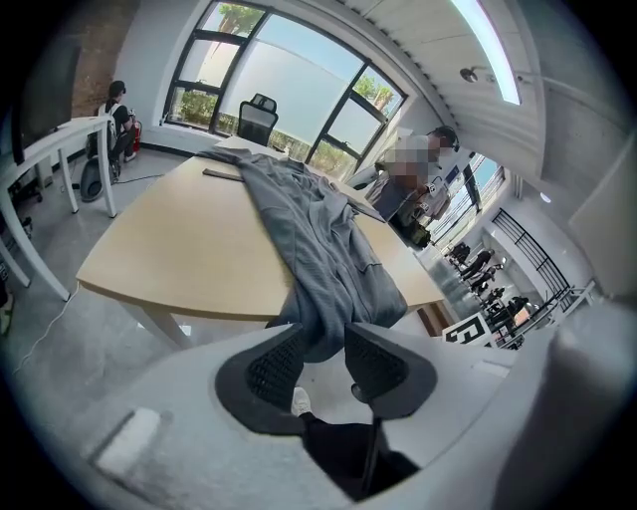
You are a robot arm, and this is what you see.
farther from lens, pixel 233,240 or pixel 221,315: pixel 233,240
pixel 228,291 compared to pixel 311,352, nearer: pixel 228,291
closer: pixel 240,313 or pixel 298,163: pixel 240,313
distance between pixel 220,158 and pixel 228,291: 45.9 cm
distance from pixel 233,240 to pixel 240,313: 12.4 cm
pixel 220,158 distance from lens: 38.7 cm
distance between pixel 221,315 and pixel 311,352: 14.8 cm
